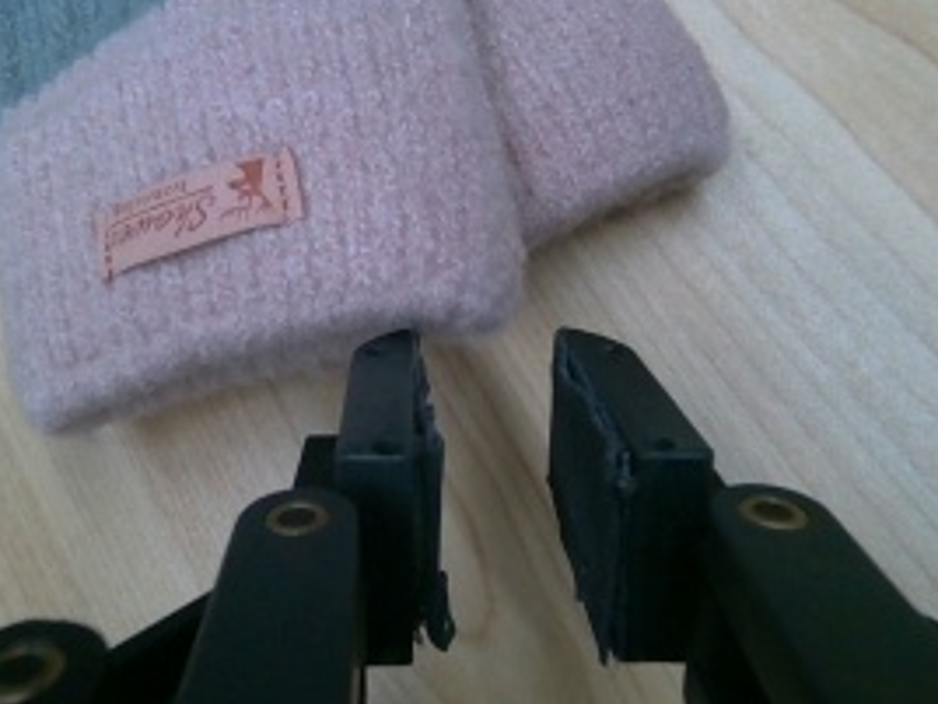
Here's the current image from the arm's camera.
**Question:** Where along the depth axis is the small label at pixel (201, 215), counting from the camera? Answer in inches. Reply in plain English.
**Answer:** Seen from the camera, the small label at pixel (201, 215) lies at a depth of 4.6 inches.

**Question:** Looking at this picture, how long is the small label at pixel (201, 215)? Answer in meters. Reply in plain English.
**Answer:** The true length of the small label at pixel (201, 215), not its pixel size, is 0.033 meters.

